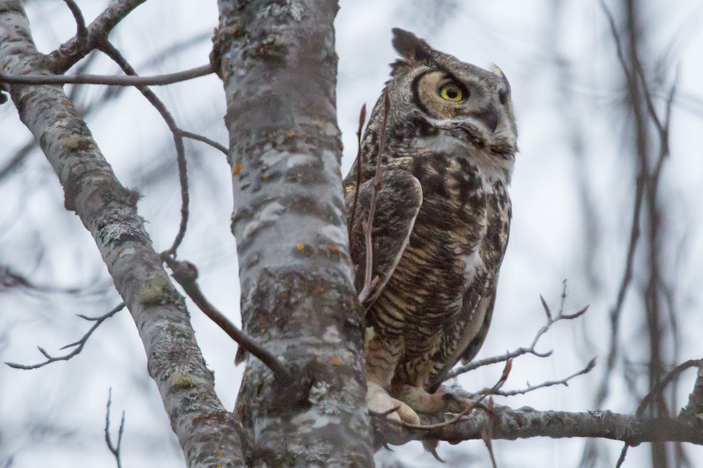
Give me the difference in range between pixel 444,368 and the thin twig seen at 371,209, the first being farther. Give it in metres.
0.54m

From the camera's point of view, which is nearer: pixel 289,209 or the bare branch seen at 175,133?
Pixel 289,209

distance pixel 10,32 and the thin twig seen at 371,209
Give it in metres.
0.54m

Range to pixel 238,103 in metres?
1.16m

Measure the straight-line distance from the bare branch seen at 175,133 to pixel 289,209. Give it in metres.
0.40m

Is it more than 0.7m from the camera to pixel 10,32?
Yes

